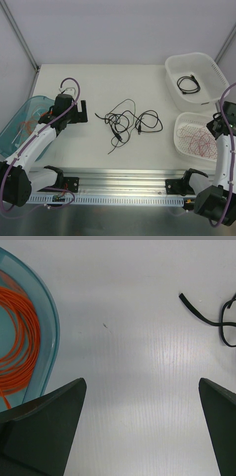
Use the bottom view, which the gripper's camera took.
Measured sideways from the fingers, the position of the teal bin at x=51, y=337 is 0.080 meters left.
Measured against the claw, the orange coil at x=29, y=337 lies left.
